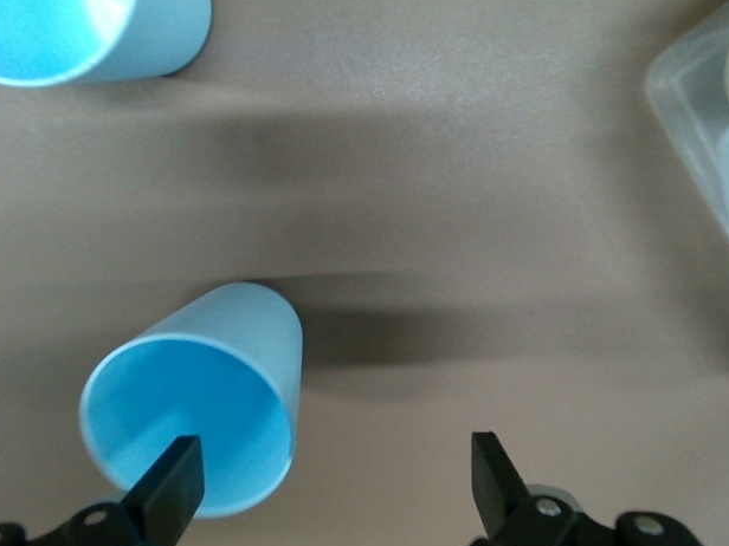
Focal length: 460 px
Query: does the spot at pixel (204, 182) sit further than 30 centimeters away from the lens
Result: no
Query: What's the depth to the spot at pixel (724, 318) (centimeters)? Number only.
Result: 23.0
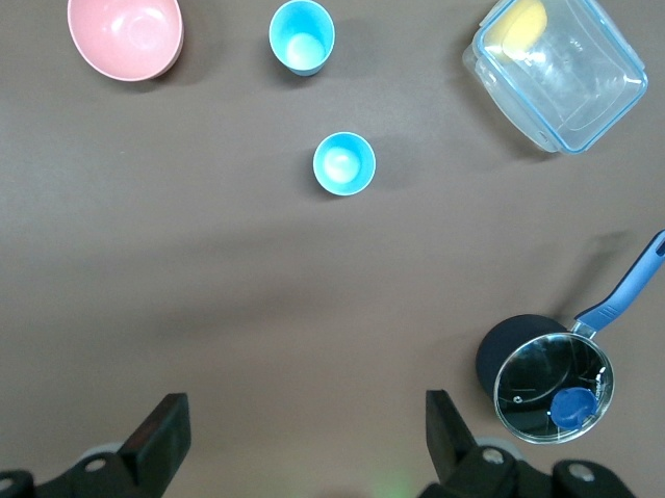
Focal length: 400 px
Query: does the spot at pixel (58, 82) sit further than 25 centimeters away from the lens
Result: yes
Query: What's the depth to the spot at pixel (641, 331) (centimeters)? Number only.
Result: 63.0
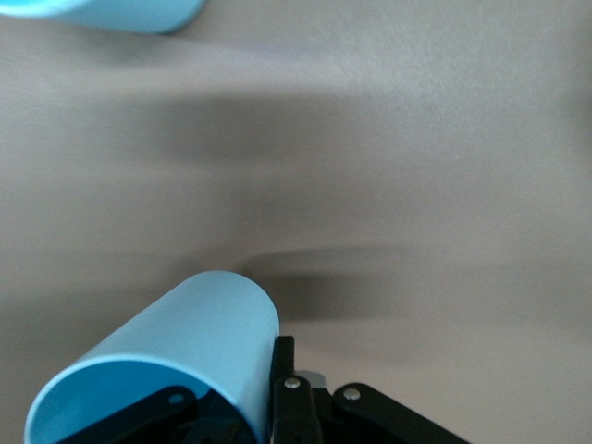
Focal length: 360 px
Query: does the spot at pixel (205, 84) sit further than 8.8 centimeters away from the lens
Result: yes
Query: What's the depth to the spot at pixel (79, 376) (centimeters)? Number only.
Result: 13.0
